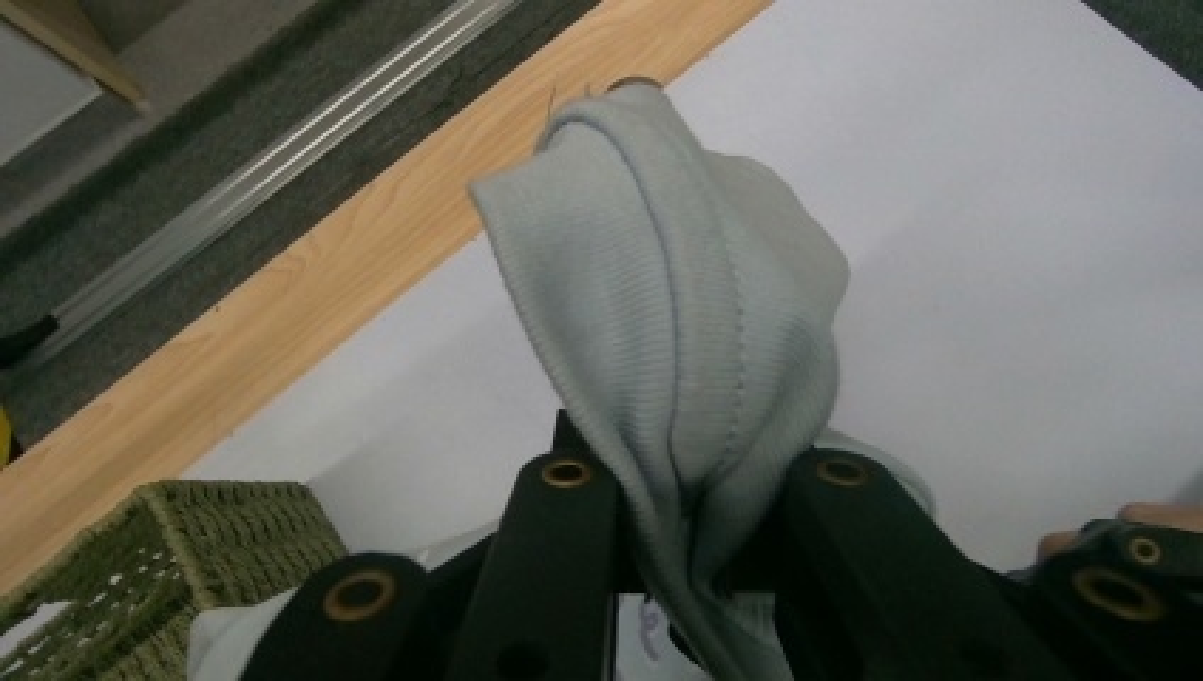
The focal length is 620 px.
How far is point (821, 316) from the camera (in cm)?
8.2
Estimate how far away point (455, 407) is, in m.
0.380
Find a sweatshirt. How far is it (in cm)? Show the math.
Pixel: (696, 370)
Edges: (584, 436), (833, 317)
Apparent size = sqrt((833 - 584)**2 + (436 - 317)**2) = 276 px
Real size ~ 3.7 cm
Depth = focal length * real size / apparent size = 620 * 3.7 / 276 = 8.3 cm
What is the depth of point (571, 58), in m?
0.449
